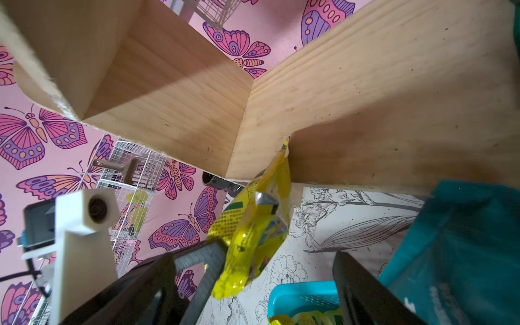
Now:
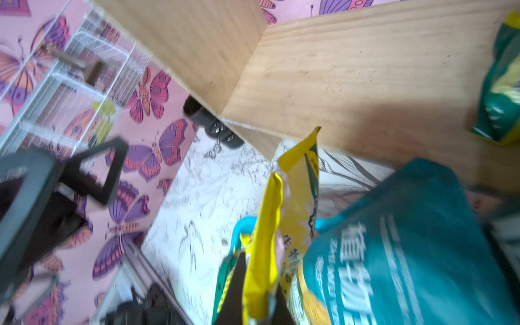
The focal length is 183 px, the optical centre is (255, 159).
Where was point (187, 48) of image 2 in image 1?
[177, 128]
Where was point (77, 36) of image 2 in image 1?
[117, 145]
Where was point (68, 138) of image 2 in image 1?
[115, 231]
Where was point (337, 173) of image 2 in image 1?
[381, 203]
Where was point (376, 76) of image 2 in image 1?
[363, 86]
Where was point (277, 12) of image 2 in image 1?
[267, 65]
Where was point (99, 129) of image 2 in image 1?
[135, 216]
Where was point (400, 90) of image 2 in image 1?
[398, 90]
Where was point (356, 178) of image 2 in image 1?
[408, 204]
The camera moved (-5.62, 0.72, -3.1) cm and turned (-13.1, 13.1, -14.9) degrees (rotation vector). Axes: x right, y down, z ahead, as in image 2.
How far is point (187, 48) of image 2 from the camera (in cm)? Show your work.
Match in image 1: (177, 128)
Lens distortion: small, but non-square pixels can throw off triangulation
Depth ≈ 25.1 cm
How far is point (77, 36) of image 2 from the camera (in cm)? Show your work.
Match in image 1: (117, 145)
Lens distortion: small, but non-square pixels can throw off triangulation
Depth ≈ 45.3 cm
